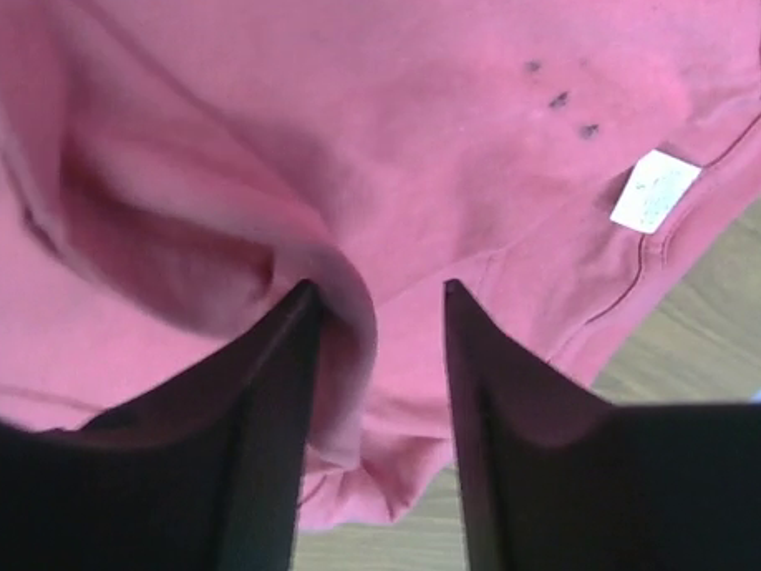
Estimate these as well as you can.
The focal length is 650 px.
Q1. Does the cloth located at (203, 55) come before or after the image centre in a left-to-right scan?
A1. before

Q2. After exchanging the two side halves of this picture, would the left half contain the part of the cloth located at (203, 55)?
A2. no

